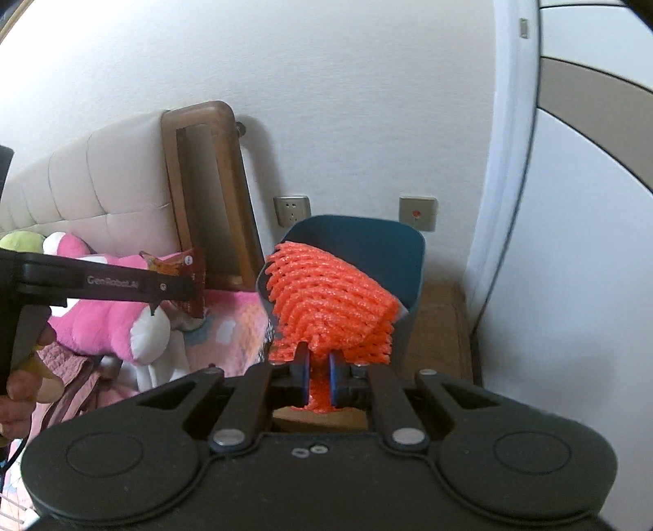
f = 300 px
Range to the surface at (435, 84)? 0.449 m.
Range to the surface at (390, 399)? 0.073 m.
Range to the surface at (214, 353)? 0.643 m.
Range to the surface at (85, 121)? 0.544 m.
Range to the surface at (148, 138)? 0.504 m.
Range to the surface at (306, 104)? 0.517 m.
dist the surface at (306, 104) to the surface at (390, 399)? 0.580 m.
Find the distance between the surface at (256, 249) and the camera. 0.695 m.
